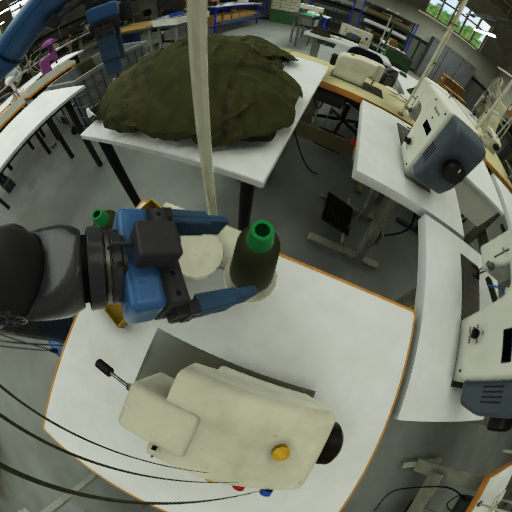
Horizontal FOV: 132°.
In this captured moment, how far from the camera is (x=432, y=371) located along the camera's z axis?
423 mm

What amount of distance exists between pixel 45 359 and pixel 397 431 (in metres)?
2.429

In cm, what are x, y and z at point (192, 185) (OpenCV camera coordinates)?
(-45.0, -49.9, 147.6)

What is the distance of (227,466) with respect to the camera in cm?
18.8

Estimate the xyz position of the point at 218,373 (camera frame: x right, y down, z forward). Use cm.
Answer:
(-5.4, 16.9, 28.6)

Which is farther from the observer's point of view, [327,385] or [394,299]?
[394,299]

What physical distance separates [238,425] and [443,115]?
0.944 m

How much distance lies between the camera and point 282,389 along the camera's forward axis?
354mm

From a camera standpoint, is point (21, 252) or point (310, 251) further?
point (310, 251)

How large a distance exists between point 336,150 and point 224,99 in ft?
4.244

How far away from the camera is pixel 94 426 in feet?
1.000

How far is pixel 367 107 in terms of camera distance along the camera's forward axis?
2.849 feet

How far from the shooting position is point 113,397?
13.57 inches

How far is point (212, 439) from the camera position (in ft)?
0.659

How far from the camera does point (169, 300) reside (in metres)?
0.159

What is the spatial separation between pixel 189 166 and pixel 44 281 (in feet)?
5.371

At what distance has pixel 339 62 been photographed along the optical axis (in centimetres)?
88.9

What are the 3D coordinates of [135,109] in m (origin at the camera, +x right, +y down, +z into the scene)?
(-0.340, -0.413, 0.466)

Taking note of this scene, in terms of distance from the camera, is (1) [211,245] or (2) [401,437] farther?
(2) [401,437]

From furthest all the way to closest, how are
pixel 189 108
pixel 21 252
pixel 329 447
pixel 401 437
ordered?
pixel 401 437 > pixel 189 108 > pixel 329 447 > pixel 21 252

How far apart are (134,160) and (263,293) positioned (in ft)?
5.817

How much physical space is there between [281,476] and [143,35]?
8.274m

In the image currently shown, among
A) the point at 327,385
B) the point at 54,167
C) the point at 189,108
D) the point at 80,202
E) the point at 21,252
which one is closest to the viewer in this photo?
the point at 21,252
